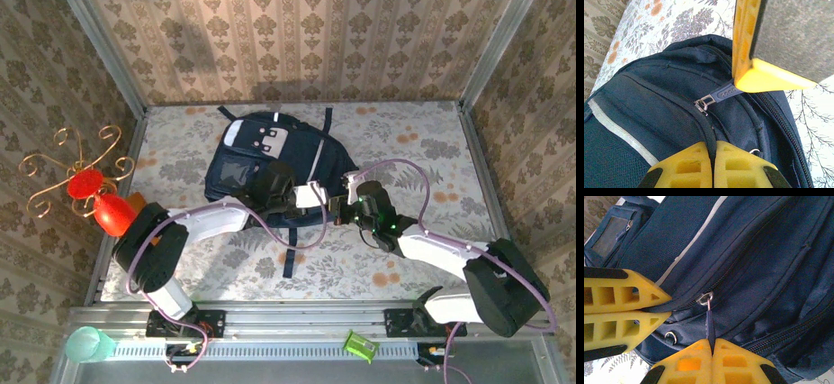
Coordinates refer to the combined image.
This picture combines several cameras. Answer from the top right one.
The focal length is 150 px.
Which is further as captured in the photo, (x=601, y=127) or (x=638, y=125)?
(x=601, y=127)

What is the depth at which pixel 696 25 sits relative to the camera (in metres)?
0.299

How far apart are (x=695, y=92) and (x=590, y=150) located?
0.366ft

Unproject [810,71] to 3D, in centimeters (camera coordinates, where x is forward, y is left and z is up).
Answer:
(6.3, -4.2, 0.9)

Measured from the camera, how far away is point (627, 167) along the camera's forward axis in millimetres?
118

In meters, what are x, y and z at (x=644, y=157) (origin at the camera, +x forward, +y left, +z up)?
(0.113, 0.049, -0.048)

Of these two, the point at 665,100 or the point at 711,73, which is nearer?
the point at 665,100

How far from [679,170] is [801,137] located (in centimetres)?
14.3

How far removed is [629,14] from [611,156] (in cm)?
48.2

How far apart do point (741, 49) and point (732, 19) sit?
0.686 ft

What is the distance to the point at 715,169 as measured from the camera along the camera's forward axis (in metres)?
0.063

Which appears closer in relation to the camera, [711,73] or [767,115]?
[767,115]

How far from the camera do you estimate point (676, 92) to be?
0.145m

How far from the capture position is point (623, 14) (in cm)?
49.0

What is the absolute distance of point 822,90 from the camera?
163mm

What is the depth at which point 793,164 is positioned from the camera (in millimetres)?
110

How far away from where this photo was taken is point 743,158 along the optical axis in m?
0.071
